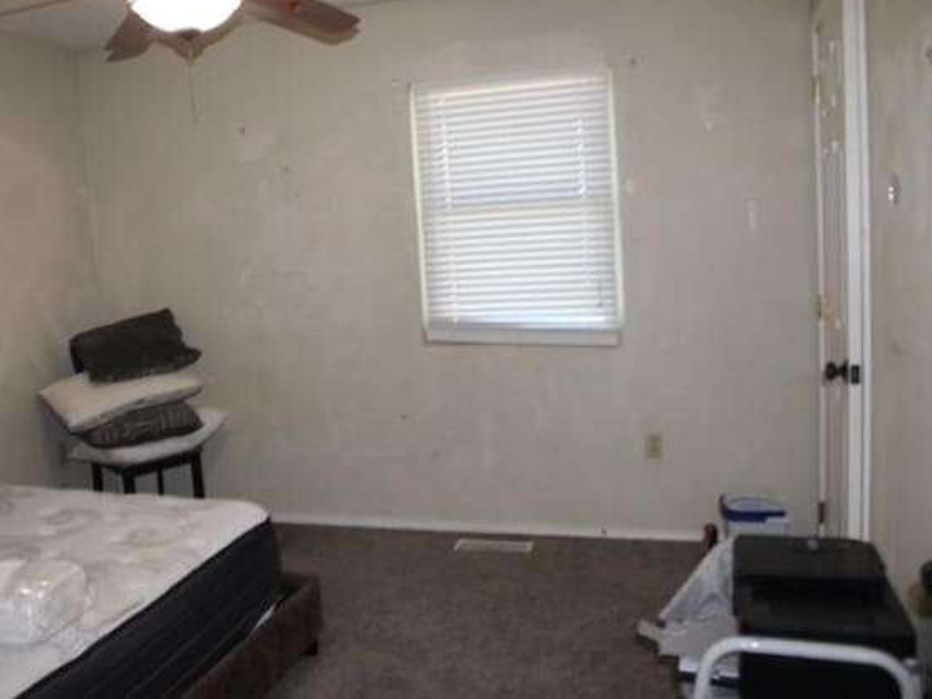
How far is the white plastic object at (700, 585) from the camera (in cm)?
245.7
